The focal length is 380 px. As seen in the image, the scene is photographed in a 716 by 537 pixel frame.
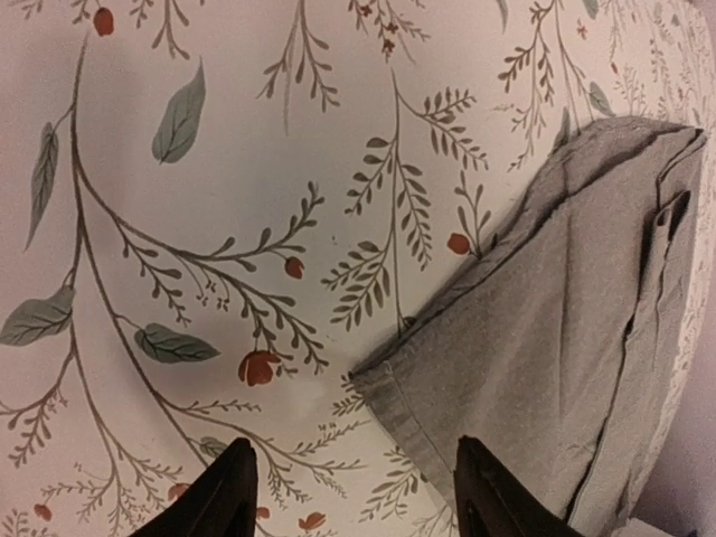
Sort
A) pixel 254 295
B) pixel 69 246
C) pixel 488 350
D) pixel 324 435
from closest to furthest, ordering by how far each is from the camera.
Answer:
pixel 69 246, pixel 254 295, pixel 324 435, pixel 488 350

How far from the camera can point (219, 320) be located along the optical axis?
0.332ft

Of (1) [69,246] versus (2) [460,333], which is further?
(2) [460,333]

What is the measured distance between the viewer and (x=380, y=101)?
108 mm

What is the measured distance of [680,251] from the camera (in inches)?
9.64

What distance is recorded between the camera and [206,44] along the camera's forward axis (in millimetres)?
83

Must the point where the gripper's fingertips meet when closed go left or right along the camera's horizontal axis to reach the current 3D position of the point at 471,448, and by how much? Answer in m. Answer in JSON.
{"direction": "right", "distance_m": 0.029}

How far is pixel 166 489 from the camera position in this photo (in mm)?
103

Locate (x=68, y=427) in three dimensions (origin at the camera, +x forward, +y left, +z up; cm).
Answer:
(8.6, 8.7, -5.0)

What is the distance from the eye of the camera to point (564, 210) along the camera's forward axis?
5.91 inches

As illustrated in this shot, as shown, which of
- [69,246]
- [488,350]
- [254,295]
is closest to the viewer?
[69,246]

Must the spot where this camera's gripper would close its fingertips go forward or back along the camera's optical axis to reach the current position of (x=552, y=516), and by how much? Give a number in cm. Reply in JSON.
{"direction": "back", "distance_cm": 3.9}

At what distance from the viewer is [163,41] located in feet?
0.255

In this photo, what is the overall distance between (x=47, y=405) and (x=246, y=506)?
6.6 centimetres

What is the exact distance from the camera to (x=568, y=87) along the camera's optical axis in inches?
5.72

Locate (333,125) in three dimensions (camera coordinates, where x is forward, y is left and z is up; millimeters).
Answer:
(103, 6, 39)

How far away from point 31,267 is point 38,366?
28 millimetres

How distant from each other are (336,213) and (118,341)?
7.2 centimetres

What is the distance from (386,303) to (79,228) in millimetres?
95

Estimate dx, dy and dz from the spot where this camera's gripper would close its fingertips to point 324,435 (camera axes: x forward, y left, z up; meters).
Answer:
(0.033, 0.011, -0.010)

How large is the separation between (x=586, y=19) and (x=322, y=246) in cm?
18.1

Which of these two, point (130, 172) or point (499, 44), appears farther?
point (499, 44)

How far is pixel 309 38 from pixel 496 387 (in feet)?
0.524

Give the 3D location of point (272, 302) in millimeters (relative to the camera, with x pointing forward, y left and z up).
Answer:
(107, 24, -11)

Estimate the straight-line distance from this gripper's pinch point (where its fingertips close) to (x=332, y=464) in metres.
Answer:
0.046

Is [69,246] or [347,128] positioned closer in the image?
[69,246]

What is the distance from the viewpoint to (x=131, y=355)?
3.60 inches
